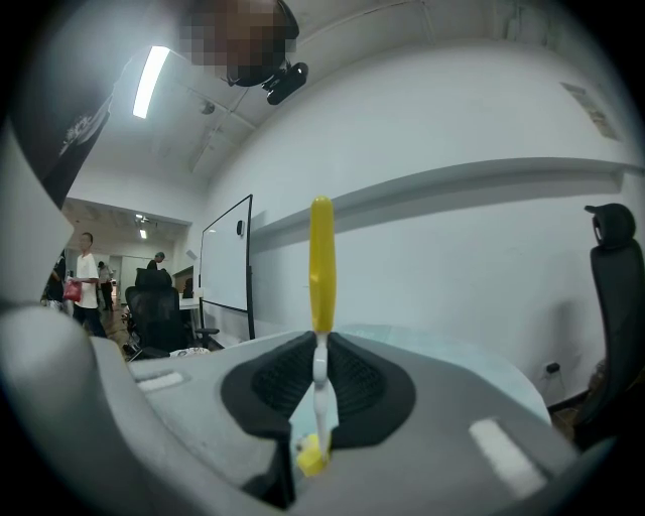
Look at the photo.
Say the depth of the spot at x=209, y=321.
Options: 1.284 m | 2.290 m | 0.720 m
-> 2.290 m
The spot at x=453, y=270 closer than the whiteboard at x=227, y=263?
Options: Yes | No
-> Yes
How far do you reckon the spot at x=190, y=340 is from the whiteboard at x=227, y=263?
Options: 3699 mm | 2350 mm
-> 2350 mm
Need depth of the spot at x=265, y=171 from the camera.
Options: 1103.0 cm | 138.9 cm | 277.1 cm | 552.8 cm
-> 138.9 cm
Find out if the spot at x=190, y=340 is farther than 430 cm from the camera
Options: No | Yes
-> No
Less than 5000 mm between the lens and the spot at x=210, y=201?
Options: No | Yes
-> Yes
